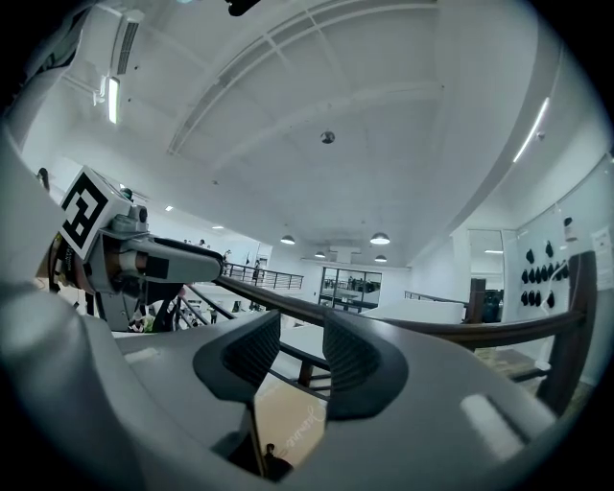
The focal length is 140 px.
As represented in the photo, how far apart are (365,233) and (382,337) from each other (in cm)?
508.8

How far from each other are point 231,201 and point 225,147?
1.706 metres

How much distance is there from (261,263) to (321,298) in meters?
3.033

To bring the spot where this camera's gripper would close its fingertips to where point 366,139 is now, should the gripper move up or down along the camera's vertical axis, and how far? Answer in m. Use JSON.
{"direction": "up", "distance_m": 1.843}

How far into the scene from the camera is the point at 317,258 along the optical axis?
6.401 meters

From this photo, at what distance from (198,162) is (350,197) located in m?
4.025

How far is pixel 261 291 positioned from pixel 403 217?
426.6 centimetres

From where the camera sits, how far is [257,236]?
18.125 ft

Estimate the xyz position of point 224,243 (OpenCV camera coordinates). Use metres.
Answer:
(-3.329, 0.069, 5.446)

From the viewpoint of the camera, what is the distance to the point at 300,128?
2.181 m

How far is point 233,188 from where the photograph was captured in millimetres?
3665

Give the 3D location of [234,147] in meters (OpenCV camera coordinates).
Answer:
(-1.553, -2.061, 2.649)

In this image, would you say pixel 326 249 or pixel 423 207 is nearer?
pixel 423 207

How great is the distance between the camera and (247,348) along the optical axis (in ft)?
0.222

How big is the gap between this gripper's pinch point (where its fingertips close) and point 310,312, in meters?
0.487

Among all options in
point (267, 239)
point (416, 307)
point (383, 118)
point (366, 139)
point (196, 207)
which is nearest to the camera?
point (416, 307)

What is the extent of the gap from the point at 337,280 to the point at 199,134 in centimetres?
672.5

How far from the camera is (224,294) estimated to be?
389.2 cm

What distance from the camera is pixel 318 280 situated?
6307 millimetres

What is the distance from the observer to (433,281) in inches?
106.04

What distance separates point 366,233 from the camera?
4.704 meters

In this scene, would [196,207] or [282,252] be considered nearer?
[196,207]

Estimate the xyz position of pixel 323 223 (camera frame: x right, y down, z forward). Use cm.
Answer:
(60.2, -58.6, 477.6)

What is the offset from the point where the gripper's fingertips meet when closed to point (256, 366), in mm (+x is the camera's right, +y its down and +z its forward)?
(-24, 27, -34)

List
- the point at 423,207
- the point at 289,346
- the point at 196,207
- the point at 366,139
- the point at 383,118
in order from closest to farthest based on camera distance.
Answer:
the point at 289,346 → the point at 383,118 → the point at 366,139 → the point at 423,207 → the point at 196,207

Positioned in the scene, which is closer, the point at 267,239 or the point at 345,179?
the point at 345,179

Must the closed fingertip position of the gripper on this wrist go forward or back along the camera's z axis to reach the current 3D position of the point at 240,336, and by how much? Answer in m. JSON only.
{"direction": "back", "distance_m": 0.041}
